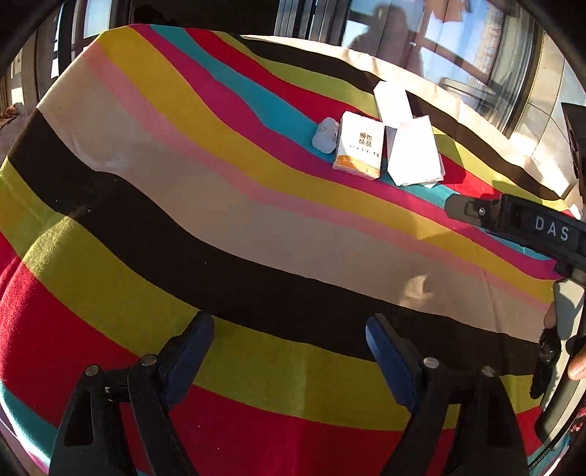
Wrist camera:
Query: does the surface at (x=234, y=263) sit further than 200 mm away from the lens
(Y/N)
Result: N
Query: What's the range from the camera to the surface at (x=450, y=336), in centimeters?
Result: 13.3 cm
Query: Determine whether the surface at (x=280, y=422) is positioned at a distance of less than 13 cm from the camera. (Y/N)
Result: Y
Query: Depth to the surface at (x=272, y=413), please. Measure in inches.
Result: 3.7 in
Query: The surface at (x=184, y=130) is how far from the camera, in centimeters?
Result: 16.7 cm
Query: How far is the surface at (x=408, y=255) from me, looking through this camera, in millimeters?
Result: 178 mm
